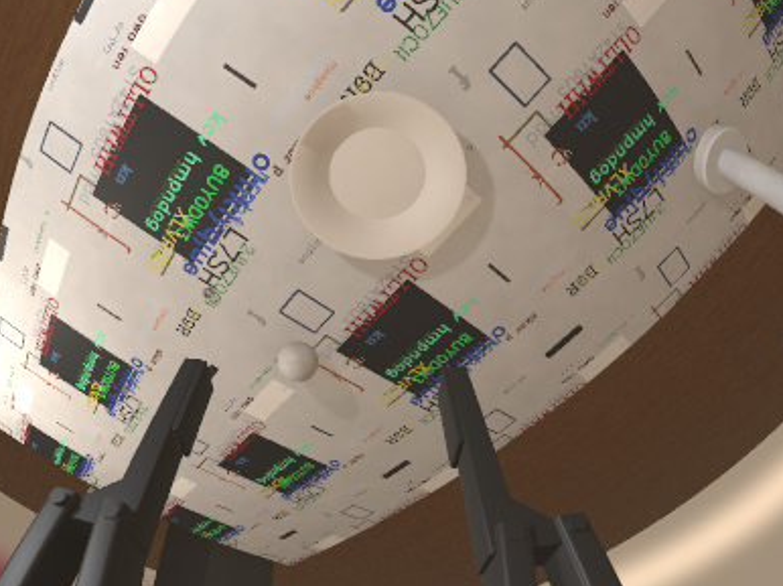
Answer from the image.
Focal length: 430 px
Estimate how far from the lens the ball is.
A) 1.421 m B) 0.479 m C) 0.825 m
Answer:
B
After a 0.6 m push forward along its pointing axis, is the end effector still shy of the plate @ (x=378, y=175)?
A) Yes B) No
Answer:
B
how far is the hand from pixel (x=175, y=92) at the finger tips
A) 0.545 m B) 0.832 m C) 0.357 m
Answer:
C
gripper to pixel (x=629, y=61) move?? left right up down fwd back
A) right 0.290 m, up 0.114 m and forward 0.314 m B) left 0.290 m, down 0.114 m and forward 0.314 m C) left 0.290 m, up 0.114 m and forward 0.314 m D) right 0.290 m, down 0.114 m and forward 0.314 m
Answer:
A
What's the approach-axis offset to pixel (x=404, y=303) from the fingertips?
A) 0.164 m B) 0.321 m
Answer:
B
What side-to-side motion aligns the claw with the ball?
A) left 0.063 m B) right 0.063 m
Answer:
A
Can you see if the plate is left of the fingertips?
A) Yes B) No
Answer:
B
